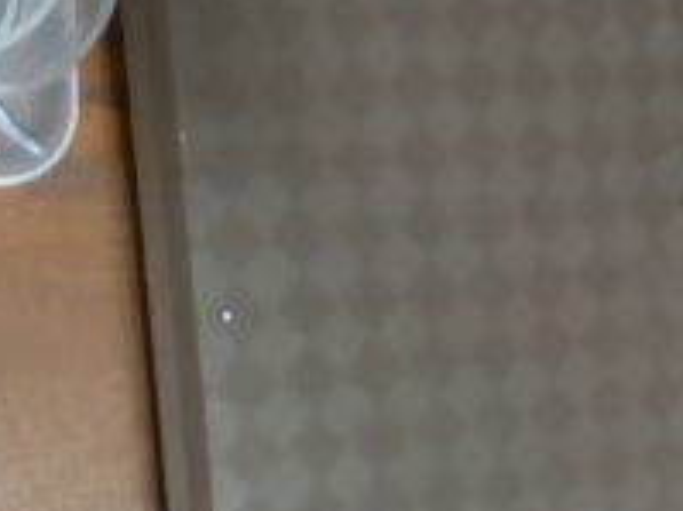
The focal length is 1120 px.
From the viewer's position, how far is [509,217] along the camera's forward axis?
1.004ft

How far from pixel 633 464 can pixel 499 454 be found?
0.044m

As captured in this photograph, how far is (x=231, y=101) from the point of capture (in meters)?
0.273

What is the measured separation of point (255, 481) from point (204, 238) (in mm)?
61

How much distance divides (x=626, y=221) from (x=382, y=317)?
80 mm

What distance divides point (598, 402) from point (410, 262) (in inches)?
2.78

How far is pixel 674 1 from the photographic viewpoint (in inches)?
13.08

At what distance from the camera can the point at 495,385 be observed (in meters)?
0.302

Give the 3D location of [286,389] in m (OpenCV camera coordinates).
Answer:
(-0.014, 0.033, 0.276)

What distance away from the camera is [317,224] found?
11.08 inches

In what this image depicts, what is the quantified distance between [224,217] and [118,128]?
33 mm

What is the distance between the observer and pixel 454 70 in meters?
0.300

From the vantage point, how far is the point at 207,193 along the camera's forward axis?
26.9 cm

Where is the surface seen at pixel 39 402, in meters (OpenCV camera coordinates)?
(-0.070, 0.034, 0.251)

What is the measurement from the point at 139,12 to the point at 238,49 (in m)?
0.026

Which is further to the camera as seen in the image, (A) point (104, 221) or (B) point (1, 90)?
(A) point (104, 221)

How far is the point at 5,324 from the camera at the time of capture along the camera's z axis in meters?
0.248

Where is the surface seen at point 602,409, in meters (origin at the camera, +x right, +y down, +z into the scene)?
(0.071, 0.043, 0.317)

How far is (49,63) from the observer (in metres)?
0.154
